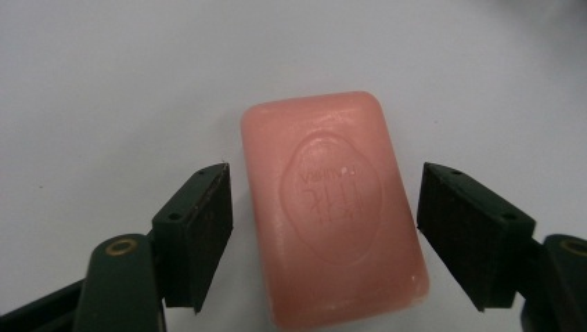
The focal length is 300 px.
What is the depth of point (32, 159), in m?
0.126
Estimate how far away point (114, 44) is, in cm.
14.3
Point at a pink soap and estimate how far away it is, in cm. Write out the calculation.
Location: (345, 269)
Endpoints: (257, 222), (403, 191)
Size in the image = √((403 - 257)² + (222 - 191)²) = 149 px
Actual size ≈ 5.1 cm
Depth = focal length × actual size / size in the image = 300 × 5.1 / 149 = 10.3 cm
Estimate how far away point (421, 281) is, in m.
0.096
